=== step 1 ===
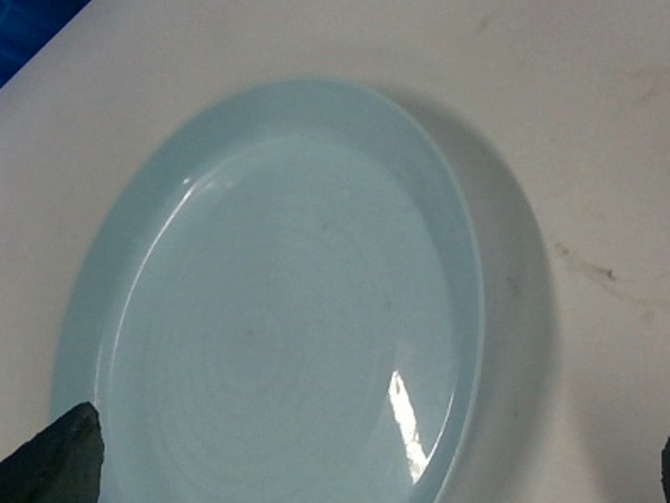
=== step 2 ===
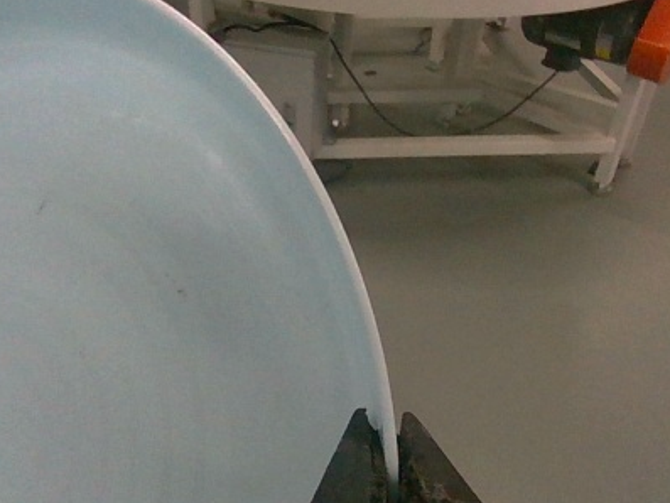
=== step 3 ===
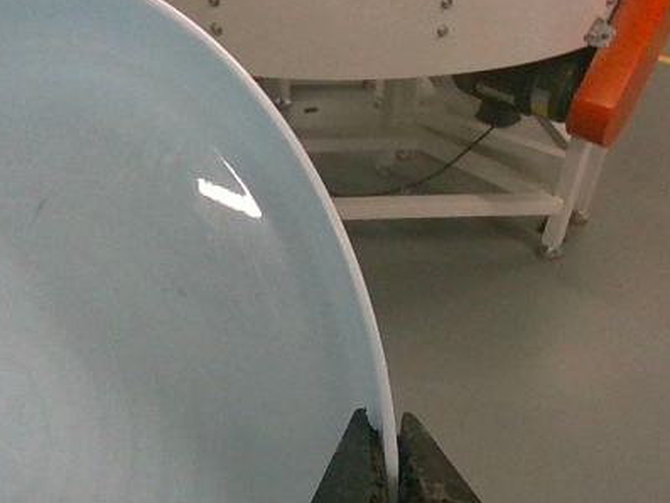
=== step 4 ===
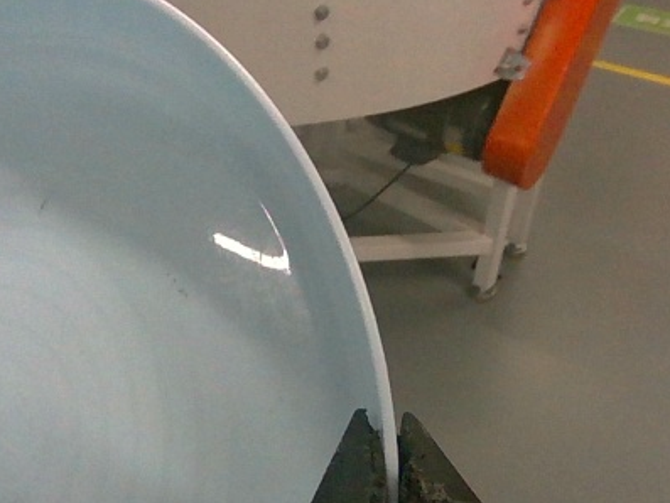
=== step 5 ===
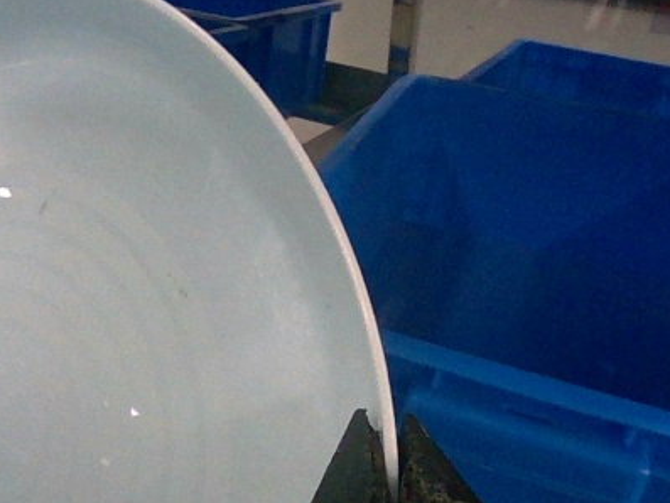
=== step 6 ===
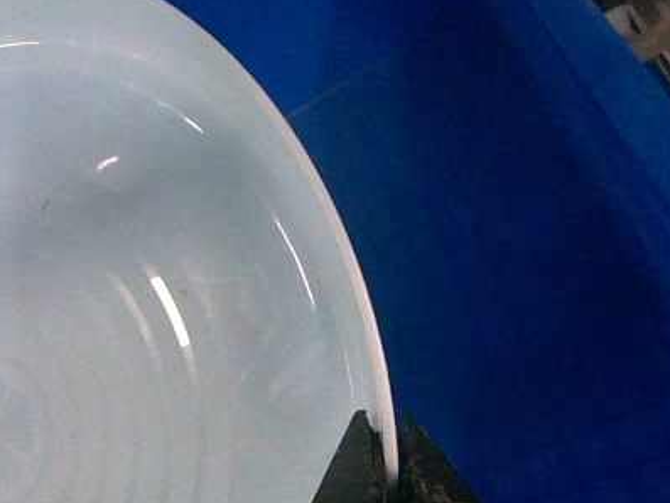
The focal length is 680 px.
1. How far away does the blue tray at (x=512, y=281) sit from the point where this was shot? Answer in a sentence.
The blue tray at (x=512, y=281) sits 15.0 inches from the camera.
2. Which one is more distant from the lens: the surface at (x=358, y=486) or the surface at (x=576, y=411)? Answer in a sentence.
Looking at the surface at (x=358, y=486) and the surface at (x=576, y=411), the one further back is the surface at (x=576, y=411).
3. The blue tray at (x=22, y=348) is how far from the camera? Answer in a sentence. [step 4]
The blue tray at (x=22, y=348) appears at a camera distance of 5.3 inches.
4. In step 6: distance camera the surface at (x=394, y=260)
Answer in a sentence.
The surface at (x=394, y=260) sits 17.0 inches from the camera.
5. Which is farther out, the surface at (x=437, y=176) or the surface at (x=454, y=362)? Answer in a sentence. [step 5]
In terms of distance to the camera, between the surface at (x=437, y=176) and the surface at (x=454, y=362) the larger belongs to the surface at (x=437, y=176).
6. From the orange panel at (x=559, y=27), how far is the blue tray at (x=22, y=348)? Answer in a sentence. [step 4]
The vector from the orange panel at (x=559, y=27) to the blue tray at (x=22, y=348) has a length of 47.1 inches.
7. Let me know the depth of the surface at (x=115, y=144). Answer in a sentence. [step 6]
The photo places the surface at (x=115, y=144) at a depth of 5.2 inches.
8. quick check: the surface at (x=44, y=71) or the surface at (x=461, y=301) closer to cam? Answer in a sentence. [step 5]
Weighing the surface at (x=44, y=71) against the surface at (x=461, y=301) for camera distance, the nearer is the surface at (x=44, y=71).
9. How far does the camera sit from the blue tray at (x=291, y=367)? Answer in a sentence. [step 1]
The blue tray at (x=291, y=367) sits 8.7 inches from the camera.
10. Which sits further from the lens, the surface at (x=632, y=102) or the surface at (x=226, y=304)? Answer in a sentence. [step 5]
Between the surface at (x=226, y=304) and the surface at (x=632, y=102), the one lying at greater depth is the surface at (x=632, y=102).
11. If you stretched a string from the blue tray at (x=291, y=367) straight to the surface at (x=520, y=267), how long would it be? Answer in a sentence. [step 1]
Going straight from the blue tray at (x=291, y=367) to the surface at (x=520, y=267) covers 3.2 inches.
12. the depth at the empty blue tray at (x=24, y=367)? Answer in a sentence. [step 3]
The z-distance from the camera to the empty blue tray at (x=24, y=367) is 5.4 inches.
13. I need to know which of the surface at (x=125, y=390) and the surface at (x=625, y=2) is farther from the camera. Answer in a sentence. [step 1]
Between the surface at (x=625, y=2) and the surface at (x=125, y=390), the one that lies farther from the camera is the surface at (x=125, y=390).
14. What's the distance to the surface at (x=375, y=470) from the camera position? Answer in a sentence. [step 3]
From the lens, the surface at (x=375, y=470) is about 3.2 inches away.
